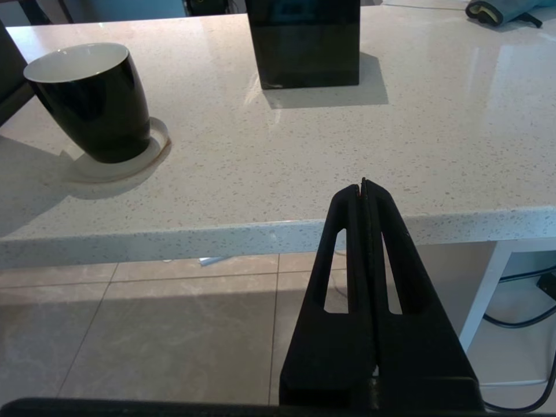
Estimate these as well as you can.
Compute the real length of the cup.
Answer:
12 cm.
